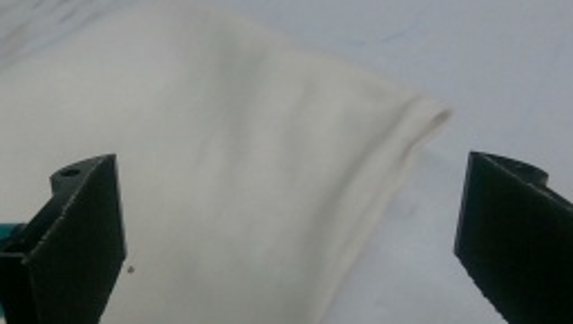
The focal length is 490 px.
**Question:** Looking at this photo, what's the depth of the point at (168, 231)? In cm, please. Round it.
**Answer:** 17 centimetres

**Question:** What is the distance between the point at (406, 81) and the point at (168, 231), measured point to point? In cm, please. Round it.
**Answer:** 14 centimetres

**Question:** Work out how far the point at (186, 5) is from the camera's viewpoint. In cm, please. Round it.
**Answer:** 26 centimetres

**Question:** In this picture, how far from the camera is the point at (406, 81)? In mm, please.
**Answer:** 241 millimetres

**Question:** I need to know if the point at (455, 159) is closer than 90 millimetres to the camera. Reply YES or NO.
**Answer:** NO

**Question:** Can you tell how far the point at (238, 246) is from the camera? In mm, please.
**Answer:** 171 millimetres

